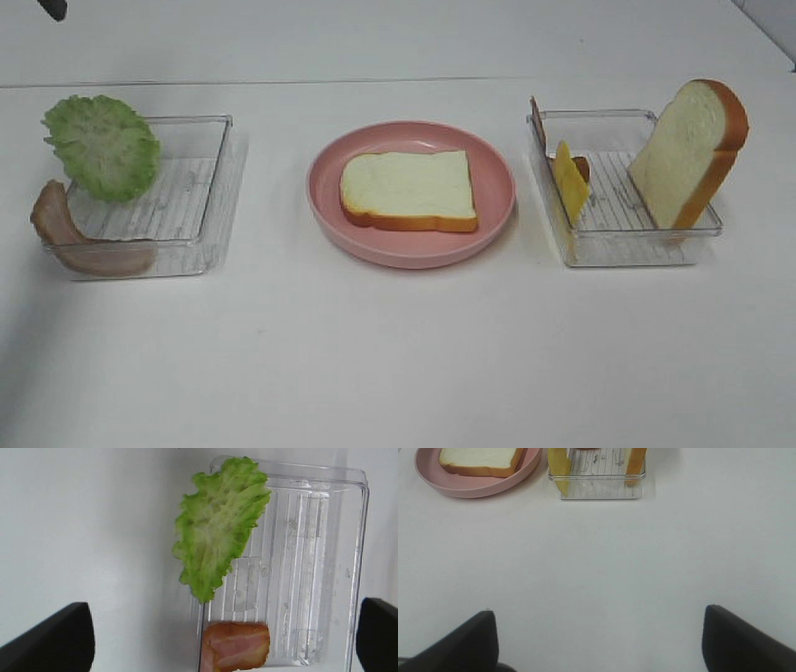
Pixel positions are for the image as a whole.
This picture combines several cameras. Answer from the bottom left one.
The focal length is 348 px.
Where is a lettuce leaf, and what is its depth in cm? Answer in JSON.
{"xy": [219, 523], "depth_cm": 26.4}
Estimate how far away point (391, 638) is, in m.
0.098
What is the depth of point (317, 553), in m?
0.339
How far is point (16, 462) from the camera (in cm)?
27.2
